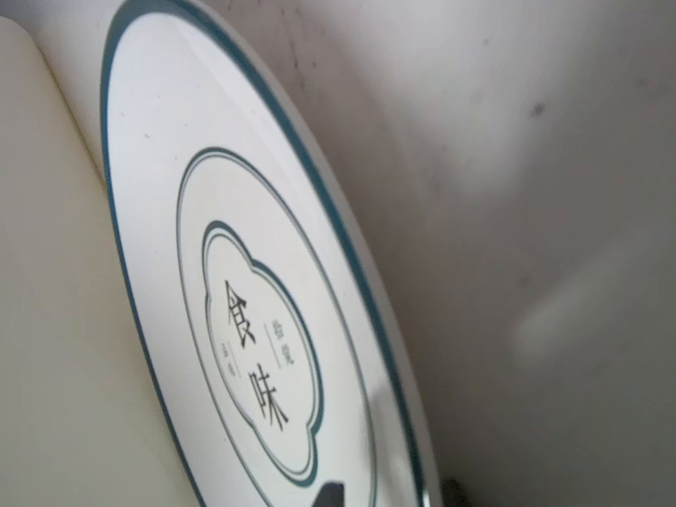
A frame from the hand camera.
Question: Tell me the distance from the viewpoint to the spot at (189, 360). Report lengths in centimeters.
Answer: 18.6

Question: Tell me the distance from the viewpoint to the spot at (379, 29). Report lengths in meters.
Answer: 0.076

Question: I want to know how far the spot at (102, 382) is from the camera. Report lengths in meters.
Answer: 0.210

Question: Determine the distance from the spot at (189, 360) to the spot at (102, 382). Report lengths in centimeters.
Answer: 5.0

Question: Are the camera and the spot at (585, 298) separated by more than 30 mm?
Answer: Yes

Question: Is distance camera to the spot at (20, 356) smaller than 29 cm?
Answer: Yes

